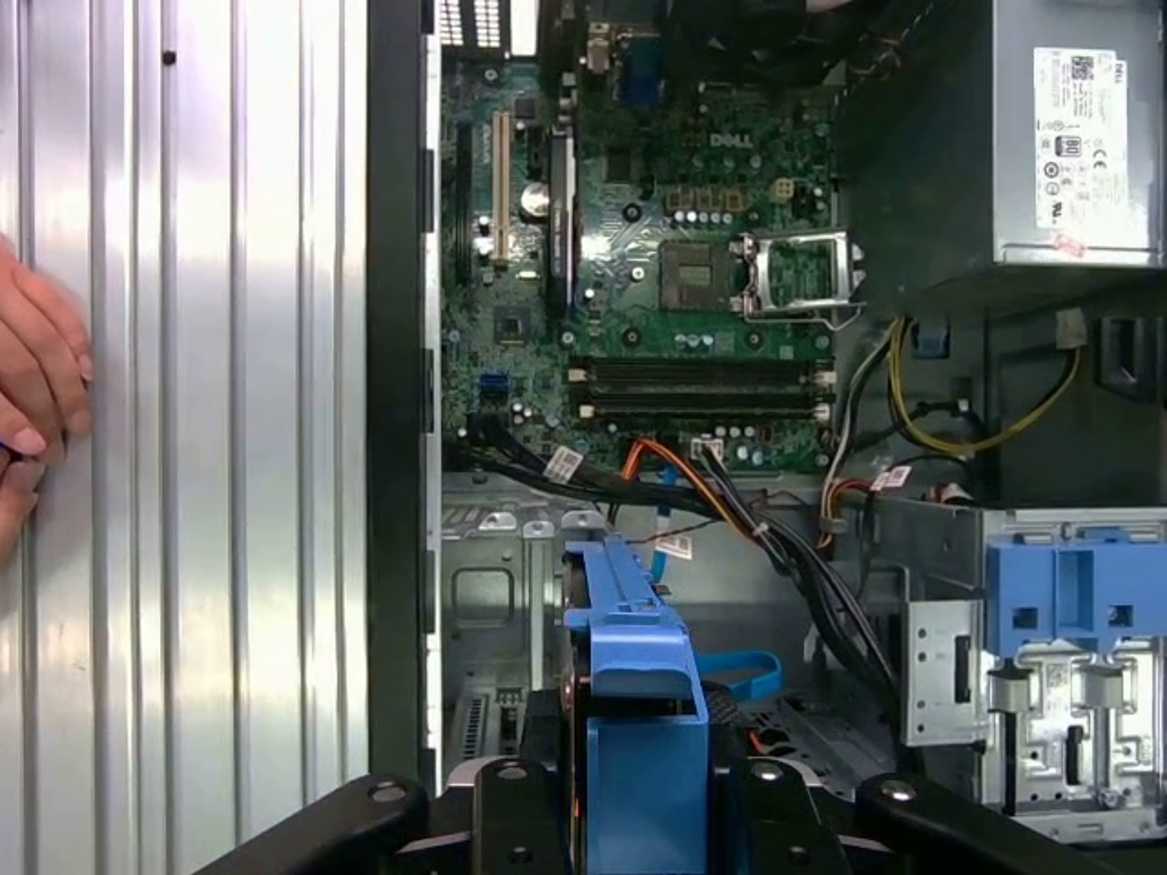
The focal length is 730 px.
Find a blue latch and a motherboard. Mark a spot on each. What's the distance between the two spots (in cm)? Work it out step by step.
Blue latch: at (1091, 591), depth ≈ 29.7 cm
Motherboard: at (609, 319), depth ≈ 43.5 cm
Offset across the image ≈ 23.8 cm
Depth offset = 43.5 - 29.7 = 13.8 cm
Total distance = √(offset across the image² + depth offset²) = √(23.8² + 13.8²) = 27.5 cm
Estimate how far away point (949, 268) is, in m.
0.339
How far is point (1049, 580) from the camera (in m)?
0.296
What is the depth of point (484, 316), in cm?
42.7
